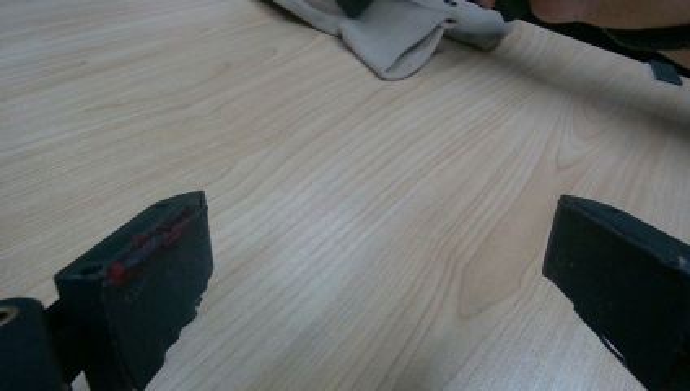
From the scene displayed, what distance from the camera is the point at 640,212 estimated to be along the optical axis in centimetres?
19.3

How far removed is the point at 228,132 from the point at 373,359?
5.78 inches

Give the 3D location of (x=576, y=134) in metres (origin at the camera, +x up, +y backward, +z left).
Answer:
(0.043, -0.243, -0.160)

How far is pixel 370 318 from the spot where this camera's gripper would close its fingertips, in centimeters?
4.5

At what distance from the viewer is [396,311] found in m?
0.138

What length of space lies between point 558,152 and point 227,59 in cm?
24.2

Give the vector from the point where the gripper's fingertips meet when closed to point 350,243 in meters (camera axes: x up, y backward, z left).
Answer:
(-0.014, -0.045, 0.007)

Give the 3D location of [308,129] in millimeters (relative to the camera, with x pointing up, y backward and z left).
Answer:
(40, -215, 22)

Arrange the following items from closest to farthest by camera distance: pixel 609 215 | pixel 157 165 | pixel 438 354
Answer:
pixel 609 215 < pixel 438 354 < pixel 157 165

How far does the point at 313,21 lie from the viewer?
1.042 ft

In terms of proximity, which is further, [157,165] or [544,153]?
[544,153]

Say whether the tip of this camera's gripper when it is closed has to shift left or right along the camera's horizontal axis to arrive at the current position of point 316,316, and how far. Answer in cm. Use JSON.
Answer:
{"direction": "left", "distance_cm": 2.0}

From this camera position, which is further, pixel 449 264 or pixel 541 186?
pixel 541 186

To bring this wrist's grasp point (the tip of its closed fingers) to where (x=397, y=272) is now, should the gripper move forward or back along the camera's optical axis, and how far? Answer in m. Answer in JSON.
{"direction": "forward", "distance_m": 0.037}

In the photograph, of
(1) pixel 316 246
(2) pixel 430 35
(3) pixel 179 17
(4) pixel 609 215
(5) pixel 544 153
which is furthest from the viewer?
(3) pixel 179 17

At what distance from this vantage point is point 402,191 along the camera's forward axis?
0.186 m

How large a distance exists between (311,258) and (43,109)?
0.604 feet

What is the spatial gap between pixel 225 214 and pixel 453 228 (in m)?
0.108

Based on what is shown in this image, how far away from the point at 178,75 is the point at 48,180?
0.363ft

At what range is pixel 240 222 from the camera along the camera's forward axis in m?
0.161

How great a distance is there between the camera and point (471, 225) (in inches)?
6.83

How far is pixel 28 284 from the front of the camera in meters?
0.131

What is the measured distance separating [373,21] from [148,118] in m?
0.196

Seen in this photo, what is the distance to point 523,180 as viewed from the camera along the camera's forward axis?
202mm

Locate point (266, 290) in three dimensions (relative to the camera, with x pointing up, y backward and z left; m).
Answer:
(-0.037, -0.139, 0.031)

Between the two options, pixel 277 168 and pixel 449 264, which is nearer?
pixel 449 264

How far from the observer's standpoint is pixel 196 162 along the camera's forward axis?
18.5 cm
